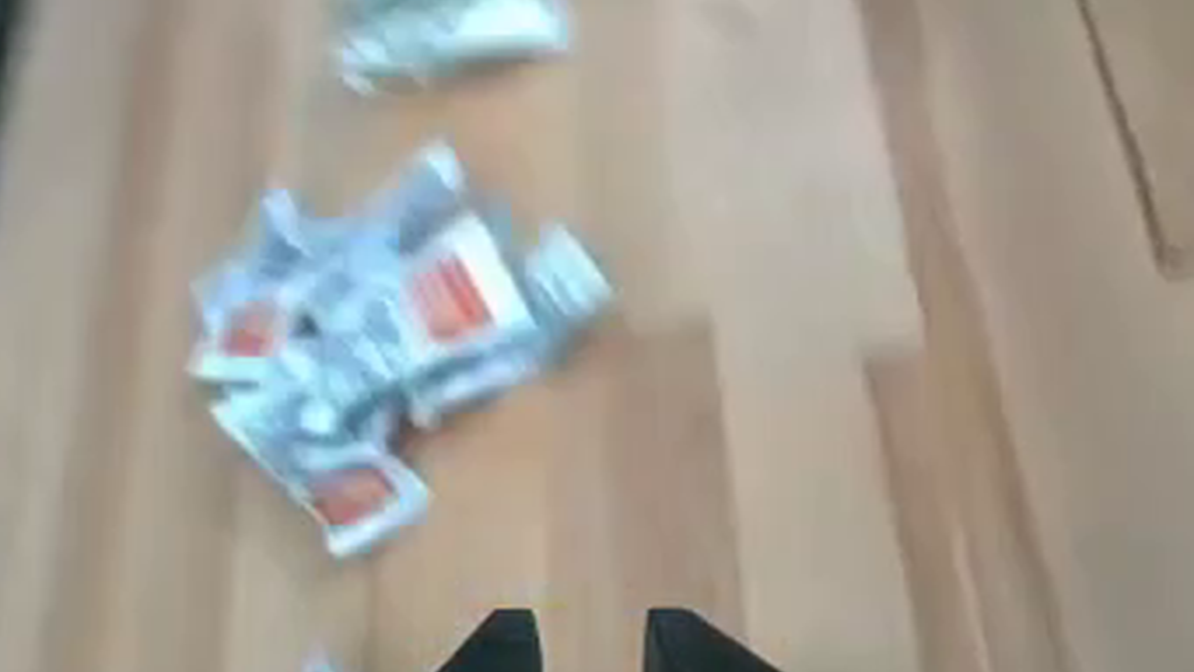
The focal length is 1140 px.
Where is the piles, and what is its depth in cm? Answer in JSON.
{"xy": [390, 323], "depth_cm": 28.5}
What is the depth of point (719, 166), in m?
0.273
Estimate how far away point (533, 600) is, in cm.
25.5
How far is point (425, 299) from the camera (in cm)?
28.4
